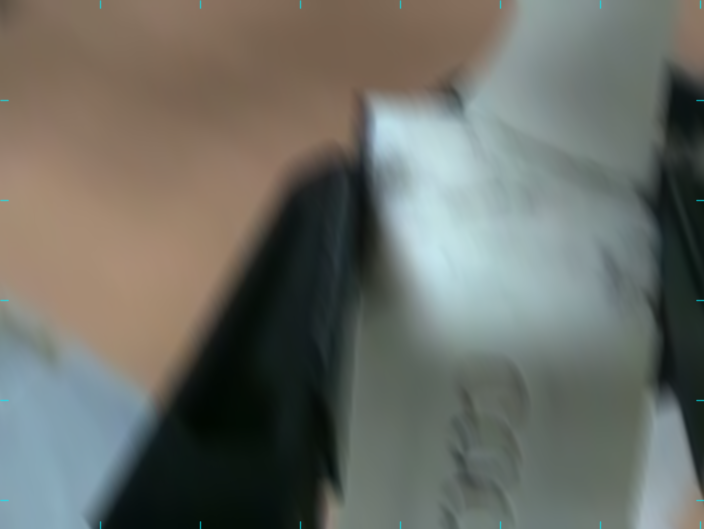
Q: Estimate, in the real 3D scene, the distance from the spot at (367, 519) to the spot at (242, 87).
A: 22.5 inches
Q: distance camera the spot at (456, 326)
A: 4.7 inches
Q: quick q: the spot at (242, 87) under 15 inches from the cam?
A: nope
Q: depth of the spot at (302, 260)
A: 4.2 inches
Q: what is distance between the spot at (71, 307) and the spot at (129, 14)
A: 11.2 inches
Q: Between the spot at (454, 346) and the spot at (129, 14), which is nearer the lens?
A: the spot at (454, 346)
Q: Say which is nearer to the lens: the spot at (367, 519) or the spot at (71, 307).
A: the spot at (367, 519)
